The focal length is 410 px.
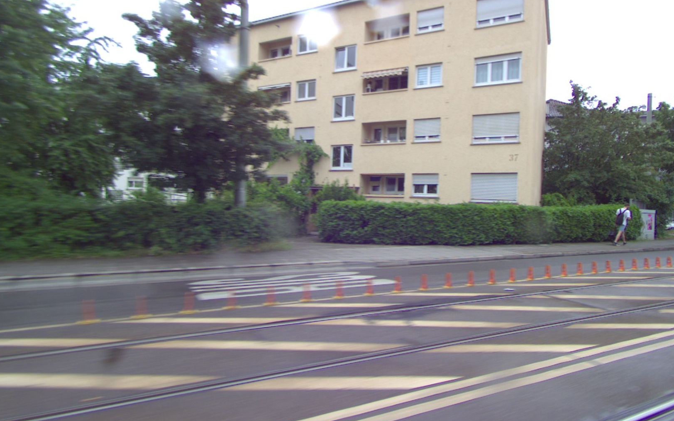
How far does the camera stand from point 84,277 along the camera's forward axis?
8.26 metres

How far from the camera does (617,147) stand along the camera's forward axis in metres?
23.7

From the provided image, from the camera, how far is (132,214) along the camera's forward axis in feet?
36.3

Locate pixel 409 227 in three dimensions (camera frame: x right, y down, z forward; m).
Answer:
(2.82, 0.65, 15.86)

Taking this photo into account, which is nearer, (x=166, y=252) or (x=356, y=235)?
(x=166, y=252)

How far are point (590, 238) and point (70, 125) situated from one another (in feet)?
77.0

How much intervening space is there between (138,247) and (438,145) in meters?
14.9

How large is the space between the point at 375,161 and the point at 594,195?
45.2ft

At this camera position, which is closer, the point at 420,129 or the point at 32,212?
the point at 32,212

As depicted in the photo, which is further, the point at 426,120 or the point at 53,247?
the point at 426,120

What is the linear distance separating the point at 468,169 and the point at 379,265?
432 inches

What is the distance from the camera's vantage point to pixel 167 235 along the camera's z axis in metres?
11.4

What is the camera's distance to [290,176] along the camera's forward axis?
917 inches

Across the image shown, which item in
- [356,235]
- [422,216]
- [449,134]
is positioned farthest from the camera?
[449,134]

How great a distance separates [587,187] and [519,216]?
30.9 feet

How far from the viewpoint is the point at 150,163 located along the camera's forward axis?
11.8 meters

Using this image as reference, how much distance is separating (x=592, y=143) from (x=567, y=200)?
5445 millimetres

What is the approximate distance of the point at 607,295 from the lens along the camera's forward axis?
7036mm

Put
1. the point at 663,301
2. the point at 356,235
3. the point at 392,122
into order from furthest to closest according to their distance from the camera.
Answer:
the point at 392,122 > the point at 356,235 > the point at 663,301

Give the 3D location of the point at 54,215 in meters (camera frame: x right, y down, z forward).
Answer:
(-7.11, 0.12, 10.48)

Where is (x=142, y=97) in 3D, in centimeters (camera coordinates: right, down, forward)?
(-527, -295, 1115)

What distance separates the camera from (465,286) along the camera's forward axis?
25.7 ft

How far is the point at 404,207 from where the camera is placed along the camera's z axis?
16062 mm
